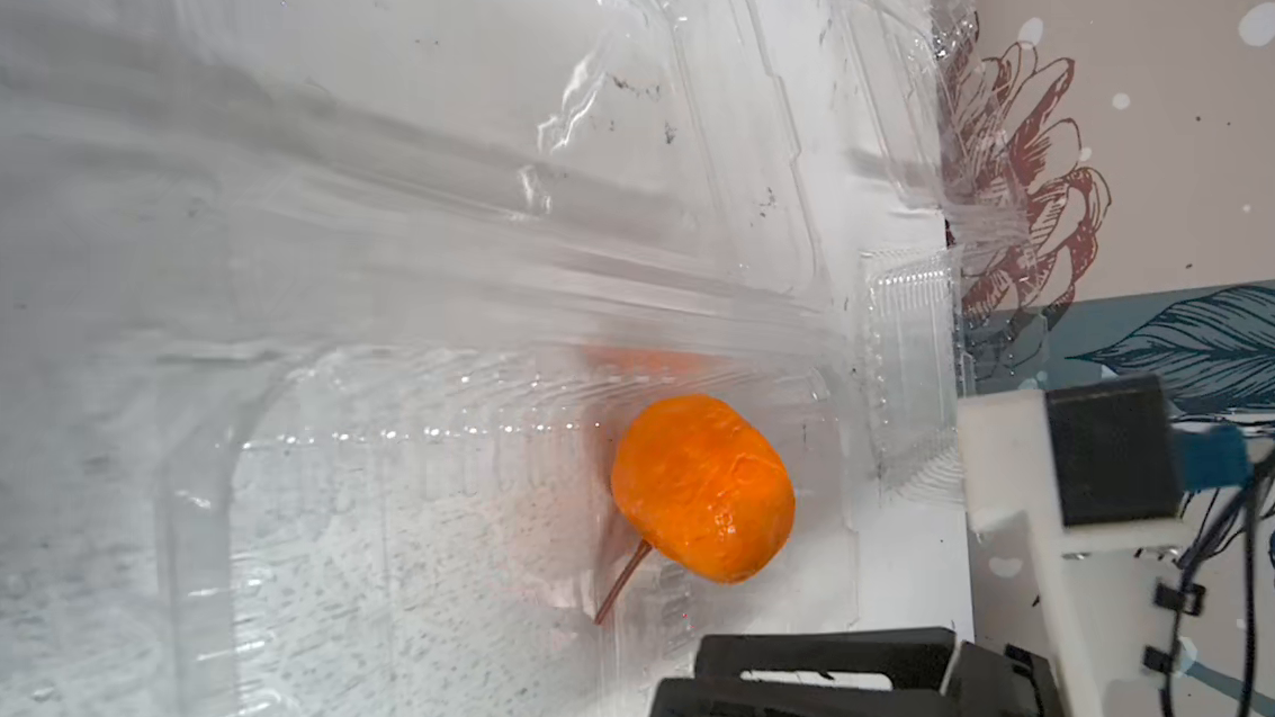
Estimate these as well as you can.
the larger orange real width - 5.6 centimetres
